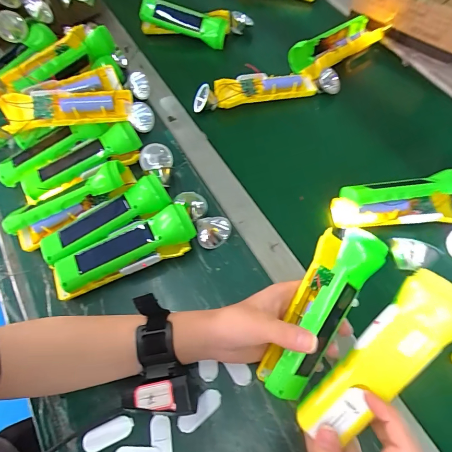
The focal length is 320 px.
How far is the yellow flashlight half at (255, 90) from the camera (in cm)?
51.3
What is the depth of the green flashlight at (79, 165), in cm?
42.4
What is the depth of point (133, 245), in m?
0.36
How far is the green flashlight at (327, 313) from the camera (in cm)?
29.7
